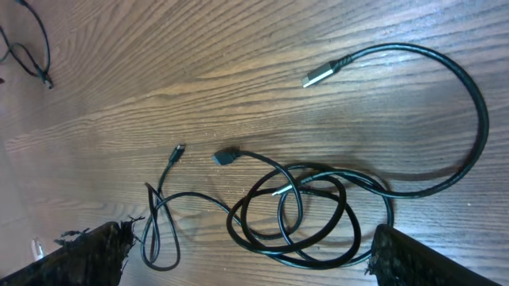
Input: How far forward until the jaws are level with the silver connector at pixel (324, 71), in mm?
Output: 142 millimetres
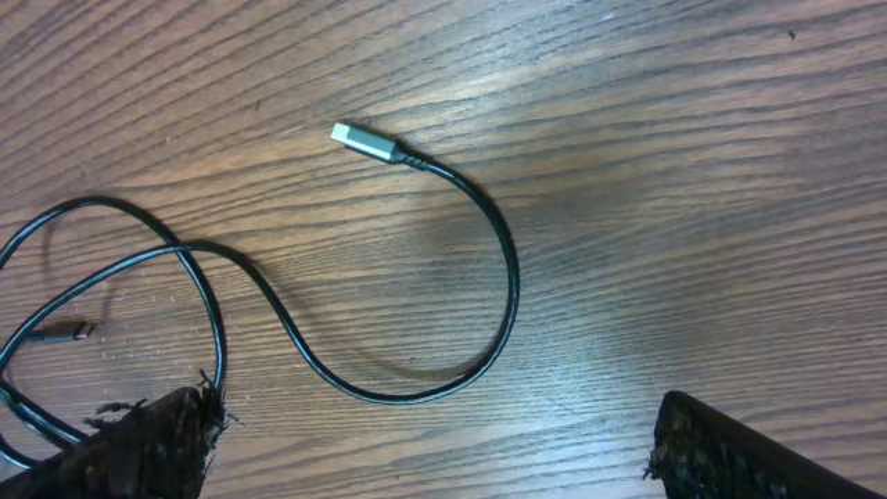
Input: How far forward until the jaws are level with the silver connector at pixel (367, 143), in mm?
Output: 120 millimetres
